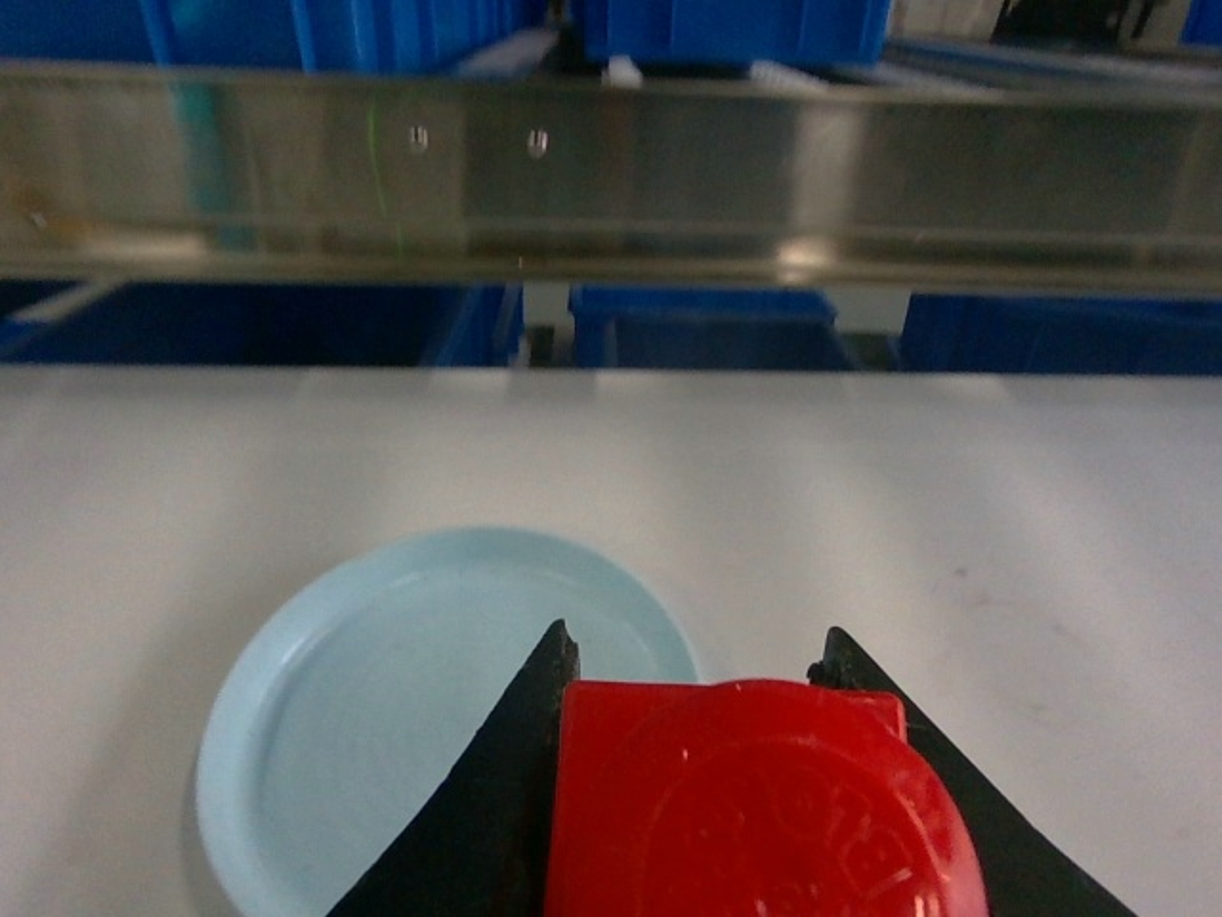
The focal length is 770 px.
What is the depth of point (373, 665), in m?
0.317
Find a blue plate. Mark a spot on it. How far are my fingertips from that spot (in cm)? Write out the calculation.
Where the fingertips would meet: at (694, 648), depth ≈ 10.1 cm
Blue plate: at (365, 726), depth ≈ 29.8 cm
Forward = object depth - fingertip depth = 29.8 - 10.1 = 19.7 cm
Right of the fingertips ≈ -11.1 cm
Down from the fingertips ≈ 7.6 cm
Straight-line distance = sqrt(forward^2 + right^2 + down^2) = sqrt(19.7^2 + (-11.1)^2 + 7.6^2) = 23.9 cm
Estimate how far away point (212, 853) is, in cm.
24.6
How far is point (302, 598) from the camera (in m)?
0.319
